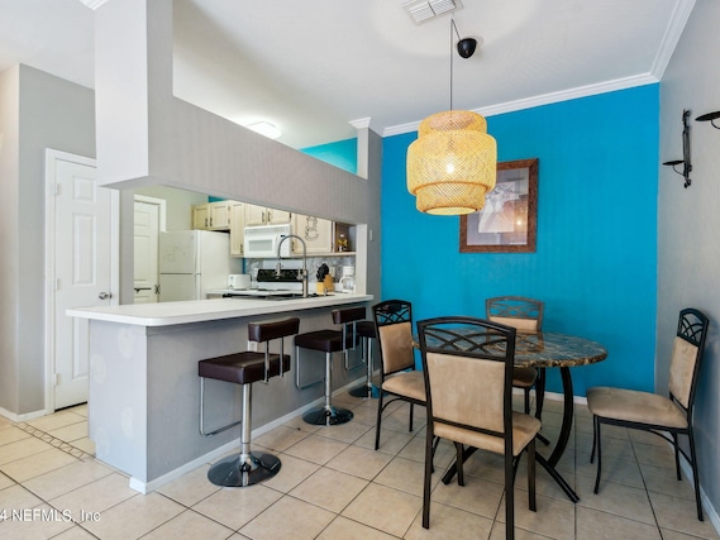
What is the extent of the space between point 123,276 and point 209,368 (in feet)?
6.59

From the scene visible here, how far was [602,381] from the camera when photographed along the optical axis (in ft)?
10.8

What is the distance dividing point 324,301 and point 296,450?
1.24 metres

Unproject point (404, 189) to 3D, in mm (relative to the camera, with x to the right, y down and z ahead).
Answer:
(518, -941, 4348)

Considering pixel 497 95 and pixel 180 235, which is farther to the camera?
pixel 180 235

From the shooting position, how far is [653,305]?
10.2 feet

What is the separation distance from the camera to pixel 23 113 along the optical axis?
3.03m

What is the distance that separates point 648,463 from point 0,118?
5500 mm

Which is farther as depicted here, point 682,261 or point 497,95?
point 497,95

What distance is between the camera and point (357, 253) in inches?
171

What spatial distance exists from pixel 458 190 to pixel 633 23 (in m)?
1.70

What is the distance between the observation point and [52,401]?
125 inches

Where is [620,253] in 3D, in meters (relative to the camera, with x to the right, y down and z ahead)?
(2.27, -0.14, 3.23)

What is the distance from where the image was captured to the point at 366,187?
4237 mm

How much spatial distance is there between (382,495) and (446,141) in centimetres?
200

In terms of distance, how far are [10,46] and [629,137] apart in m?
4.91

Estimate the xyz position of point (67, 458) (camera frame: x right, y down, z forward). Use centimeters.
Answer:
(-184, 119, 240)

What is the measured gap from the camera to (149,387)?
2.06 meters

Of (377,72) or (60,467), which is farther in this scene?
(377,72)

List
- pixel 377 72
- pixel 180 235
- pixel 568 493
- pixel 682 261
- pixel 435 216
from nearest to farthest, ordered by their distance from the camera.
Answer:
pixel 568 493
pixel 682 261
pixel 377 72
pixel 435 216
pixel 180 235

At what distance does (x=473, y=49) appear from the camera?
2.65 m

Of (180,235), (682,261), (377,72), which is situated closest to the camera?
(682,261)

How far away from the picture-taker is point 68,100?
3276 millimetres
